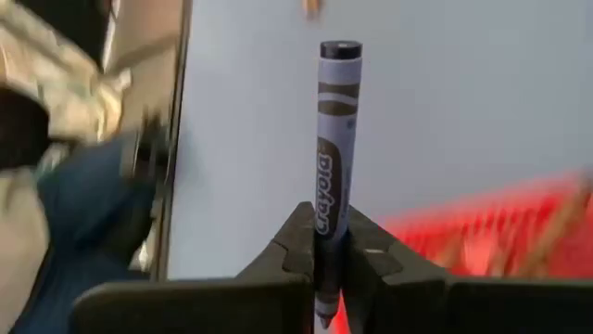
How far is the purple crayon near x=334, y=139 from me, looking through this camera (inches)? 2.8 in.
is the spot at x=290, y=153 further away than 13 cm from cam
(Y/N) Y.
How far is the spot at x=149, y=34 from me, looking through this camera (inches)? 81.5 in.
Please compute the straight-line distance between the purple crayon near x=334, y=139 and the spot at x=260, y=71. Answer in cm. 31.6 cm.
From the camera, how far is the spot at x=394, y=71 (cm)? 28.7 cm.
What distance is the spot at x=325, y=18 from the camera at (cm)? 34.6 cm.
